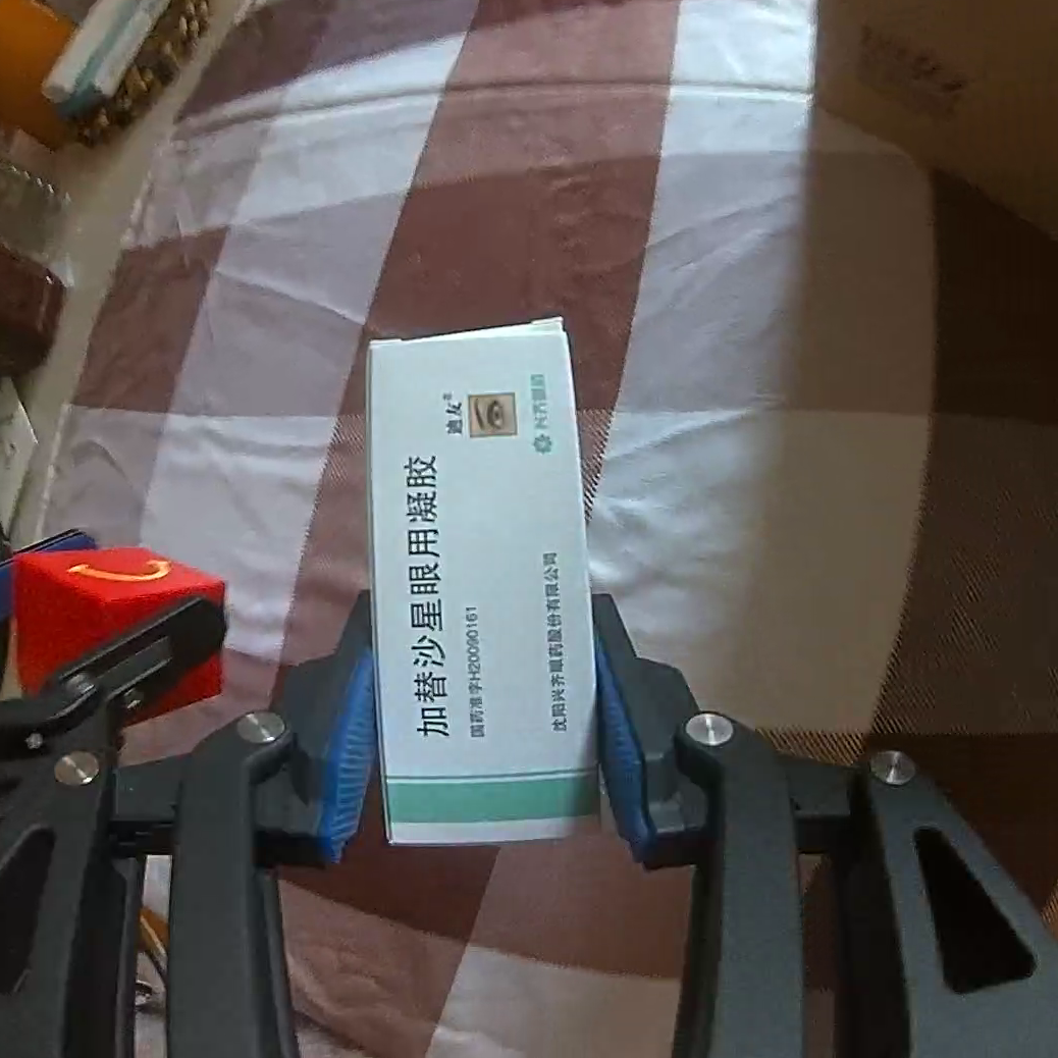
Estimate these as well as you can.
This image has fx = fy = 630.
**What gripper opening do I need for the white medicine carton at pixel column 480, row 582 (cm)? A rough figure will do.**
4 centimeters or so.

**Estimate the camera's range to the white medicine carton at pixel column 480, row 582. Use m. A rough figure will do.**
About 0.10 meters from the camera.

